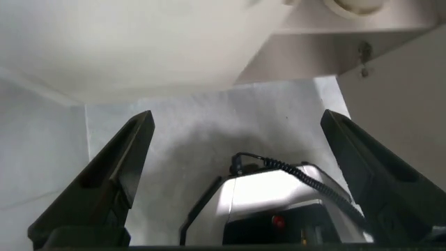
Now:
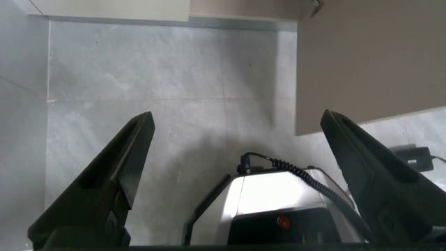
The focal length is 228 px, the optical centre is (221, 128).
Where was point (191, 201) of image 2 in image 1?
out of view
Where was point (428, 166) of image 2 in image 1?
out of view
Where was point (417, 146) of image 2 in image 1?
out of view
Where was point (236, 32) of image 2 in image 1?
[269, 85]
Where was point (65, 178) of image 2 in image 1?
out of view
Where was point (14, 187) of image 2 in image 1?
out of view
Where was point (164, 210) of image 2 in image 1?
out of view
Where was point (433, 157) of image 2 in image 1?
out of view
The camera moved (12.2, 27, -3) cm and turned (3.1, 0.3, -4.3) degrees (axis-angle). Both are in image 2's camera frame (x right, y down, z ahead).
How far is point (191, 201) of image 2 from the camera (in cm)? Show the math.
Match in image 1: out of view, so can't triangulate
Depth ≈ 76.1 cm
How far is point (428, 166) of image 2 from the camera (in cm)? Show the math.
Match in image 1: out of view, so can't triangulate
Depth ≈ 90.8 cm
